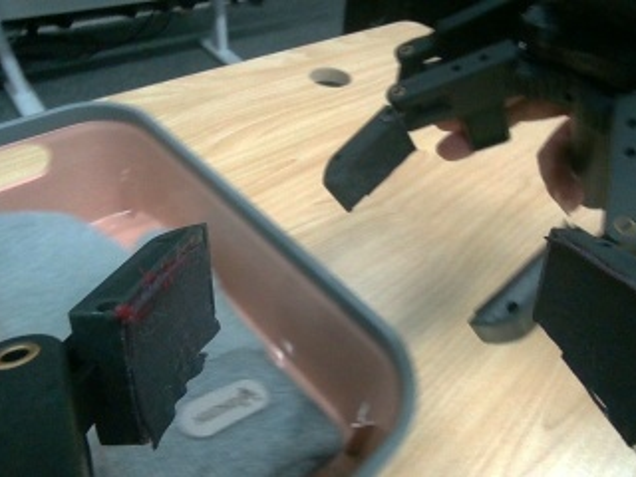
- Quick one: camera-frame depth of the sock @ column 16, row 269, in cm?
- 22.4 cm.
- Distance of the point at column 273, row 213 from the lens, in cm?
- 35.0 cm.
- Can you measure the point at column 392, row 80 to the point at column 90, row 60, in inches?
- 63.9 in.
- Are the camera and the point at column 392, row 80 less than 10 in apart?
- Nope.
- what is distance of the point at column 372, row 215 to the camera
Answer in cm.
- 35.9 cm.
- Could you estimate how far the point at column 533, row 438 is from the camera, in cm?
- 24.0 cm.
